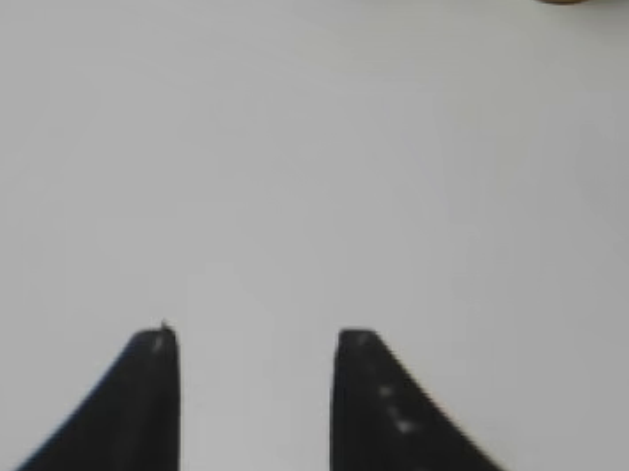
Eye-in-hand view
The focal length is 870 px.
Can you tell me which is farther away, the spot at <626, 124> or the spot at <507, 370>? the spot at <626, 124>
How far back from the lens is the spot at <502, 328>? ~38.5 centimeters
Does the spot at <628, 289> fall at a range of less than 20 centimeters from the camera? Yes or no? no
What depth does the camera see the spot at <580, 340> at? ~38.2 centimeters
Report the depth value at the spot at <626, 413>. ~36.4 centimeters
If I drew a straight line from the spot at <502, 328> to the spot at <628, 289>, how long would it be? ~5.9 centimeters
